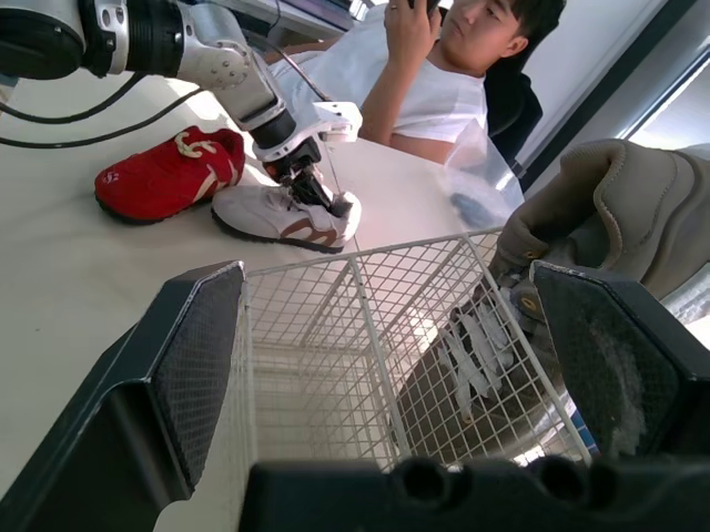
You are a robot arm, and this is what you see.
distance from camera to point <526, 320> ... 23.7 cm
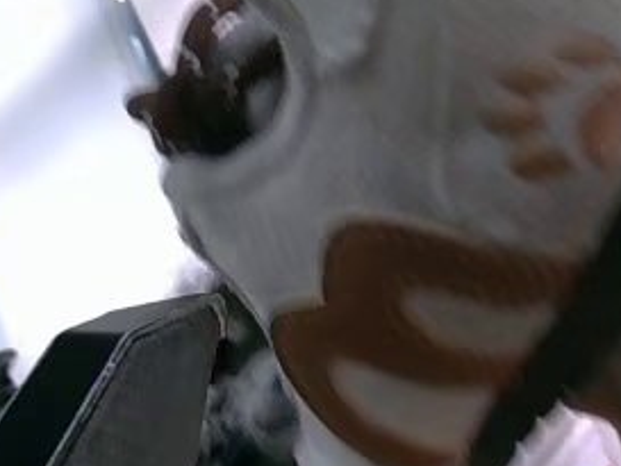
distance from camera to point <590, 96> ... 10.9 cm
